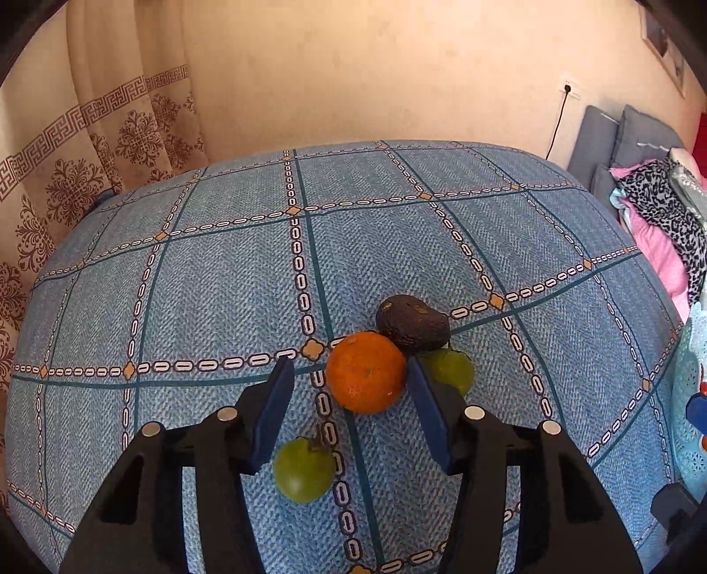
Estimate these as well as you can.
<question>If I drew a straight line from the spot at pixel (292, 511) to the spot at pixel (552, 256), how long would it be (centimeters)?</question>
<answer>Approx. 26.9 centimeters</answer>
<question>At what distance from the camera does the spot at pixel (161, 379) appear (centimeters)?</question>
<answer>Approx. 12.8 centimeters</answer>
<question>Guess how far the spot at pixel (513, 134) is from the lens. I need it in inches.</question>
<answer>Approx. 35.1 inches</answer>
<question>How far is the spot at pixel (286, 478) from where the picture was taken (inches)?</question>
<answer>Approx. 3.6 inches</answer>
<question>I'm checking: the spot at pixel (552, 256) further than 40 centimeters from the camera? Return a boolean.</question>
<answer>False</answer>
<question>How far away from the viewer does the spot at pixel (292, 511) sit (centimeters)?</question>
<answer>Approx. 9.7 centimeters</answer>
